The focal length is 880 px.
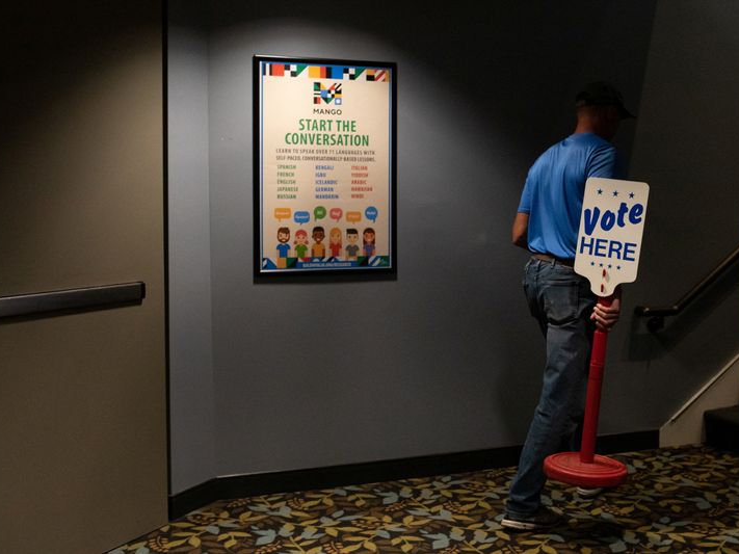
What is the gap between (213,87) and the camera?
3550 mm

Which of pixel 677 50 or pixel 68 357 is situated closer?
pixel 68 357

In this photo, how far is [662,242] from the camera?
432 cm

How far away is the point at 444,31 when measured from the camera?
3.88 m

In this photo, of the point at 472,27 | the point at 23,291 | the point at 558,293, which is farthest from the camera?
the point at 472,27

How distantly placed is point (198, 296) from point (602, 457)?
1672 millimetres

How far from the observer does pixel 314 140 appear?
3.70m

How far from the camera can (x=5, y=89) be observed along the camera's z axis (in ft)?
8.73

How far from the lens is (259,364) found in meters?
3.72

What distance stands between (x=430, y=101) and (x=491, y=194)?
504 mm

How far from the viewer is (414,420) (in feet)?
13.1

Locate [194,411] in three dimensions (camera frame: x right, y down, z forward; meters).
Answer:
(-0.70, 0.54, 3.56)

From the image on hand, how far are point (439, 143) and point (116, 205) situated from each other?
1.50 m

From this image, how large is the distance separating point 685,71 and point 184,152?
2453 mm

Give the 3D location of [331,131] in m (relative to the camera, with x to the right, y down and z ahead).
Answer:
(-0.16, -0.61, 3.73)

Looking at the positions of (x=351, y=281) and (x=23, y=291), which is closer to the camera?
(x=23, y=291)

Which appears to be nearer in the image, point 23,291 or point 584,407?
point 23,291

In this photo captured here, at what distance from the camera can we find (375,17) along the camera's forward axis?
3775mm

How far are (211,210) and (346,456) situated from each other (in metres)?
1.23

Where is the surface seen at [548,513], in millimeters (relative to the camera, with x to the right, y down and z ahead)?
(696, 923, 3447)

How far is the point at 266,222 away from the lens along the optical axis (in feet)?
12.0

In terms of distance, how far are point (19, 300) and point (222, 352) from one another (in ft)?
3.50

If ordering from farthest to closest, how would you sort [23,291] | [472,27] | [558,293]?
[472,27] → [558,293] → [23,291]
